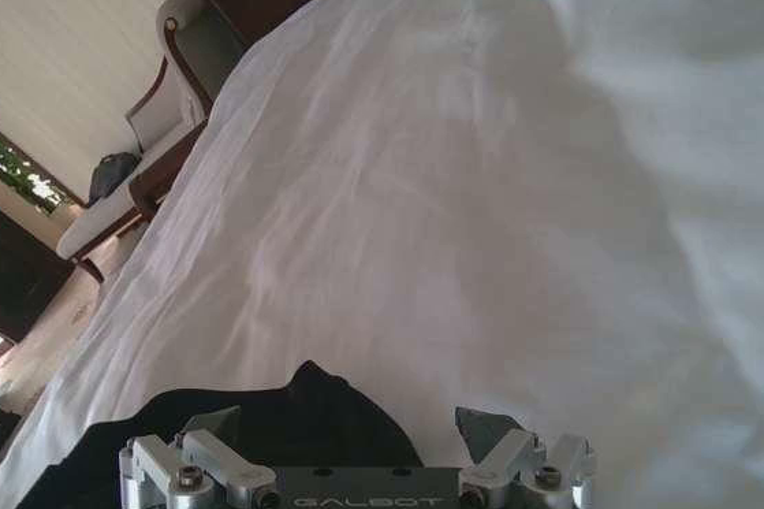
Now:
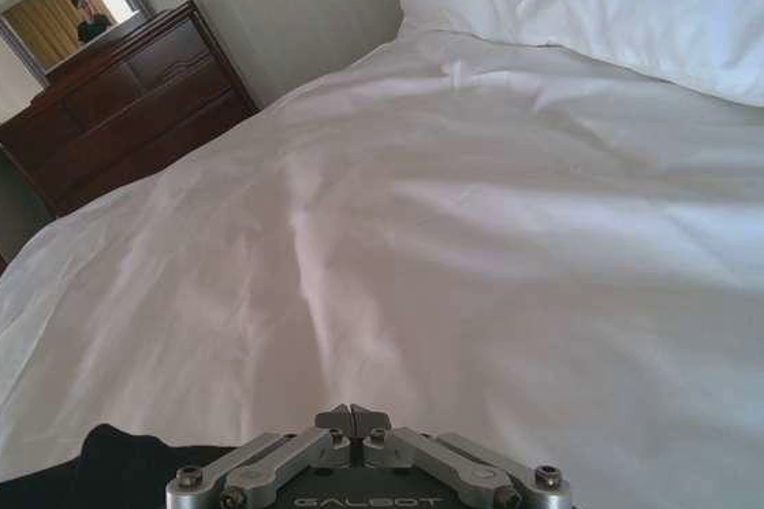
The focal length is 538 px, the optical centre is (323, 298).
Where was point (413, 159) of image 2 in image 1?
out of view
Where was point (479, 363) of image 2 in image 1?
out of view
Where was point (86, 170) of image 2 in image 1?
[282, 8]
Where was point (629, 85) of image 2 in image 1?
out of view
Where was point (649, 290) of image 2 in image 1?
out of view
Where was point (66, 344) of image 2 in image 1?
[288, 103]
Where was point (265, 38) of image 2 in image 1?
out of view
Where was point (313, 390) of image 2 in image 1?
[554, 45]
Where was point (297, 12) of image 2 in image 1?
out of view
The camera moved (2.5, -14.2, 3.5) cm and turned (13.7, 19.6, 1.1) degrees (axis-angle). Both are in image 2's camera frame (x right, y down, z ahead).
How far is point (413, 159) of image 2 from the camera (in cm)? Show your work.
In image 1: out of view, so can't triangulate
Depth ≈ 56.1 cm
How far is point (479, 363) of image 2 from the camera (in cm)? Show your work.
In image 1: out of view, so can't triangulate
Depth ≈ 32.0 cm
